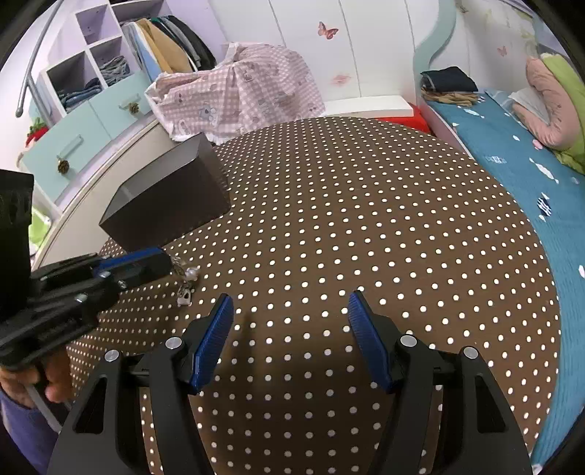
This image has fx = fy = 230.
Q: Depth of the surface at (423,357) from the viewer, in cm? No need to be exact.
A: About 6 centimetres from the camera.
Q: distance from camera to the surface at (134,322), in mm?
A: 172 millimetres.
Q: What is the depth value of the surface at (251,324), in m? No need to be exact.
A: Approximately 0.14 metres.
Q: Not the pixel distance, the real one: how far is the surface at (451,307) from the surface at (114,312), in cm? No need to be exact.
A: About 31 centimetres apart.
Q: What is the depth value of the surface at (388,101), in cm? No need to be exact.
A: It's 106 centimetres away.
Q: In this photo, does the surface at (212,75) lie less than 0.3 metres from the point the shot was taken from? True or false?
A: False
